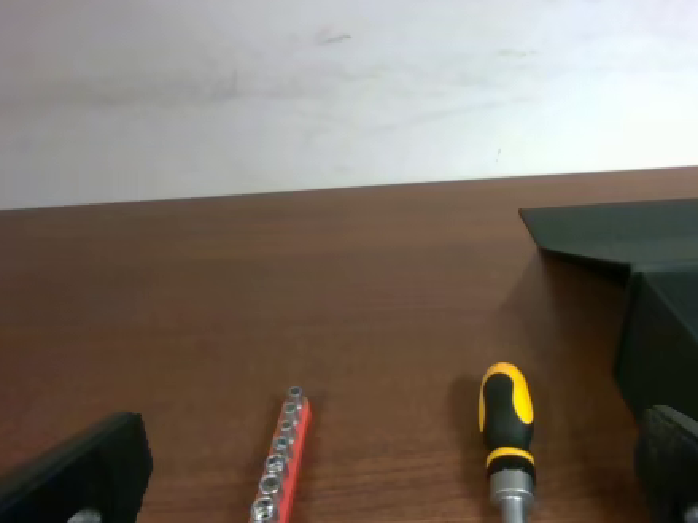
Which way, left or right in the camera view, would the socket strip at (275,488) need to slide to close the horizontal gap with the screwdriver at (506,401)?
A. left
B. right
B. right

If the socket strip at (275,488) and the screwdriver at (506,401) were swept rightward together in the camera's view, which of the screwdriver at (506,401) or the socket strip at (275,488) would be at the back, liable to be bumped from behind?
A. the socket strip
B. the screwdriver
A. the socket strip

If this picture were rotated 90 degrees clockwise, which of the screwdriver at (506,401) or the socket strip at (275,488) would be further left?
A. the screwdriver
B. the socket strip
B. the socket strip

